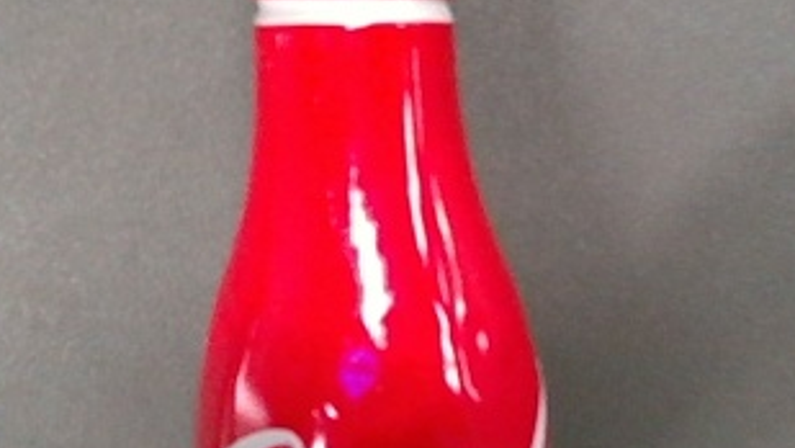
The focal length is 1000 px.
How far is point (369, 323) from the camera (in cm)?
12.6
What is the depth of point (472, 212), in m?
0.136
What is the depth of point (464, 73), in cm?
16.5
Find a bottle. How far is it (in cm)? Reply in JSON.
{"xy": [374, 420], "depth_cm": 12.5}
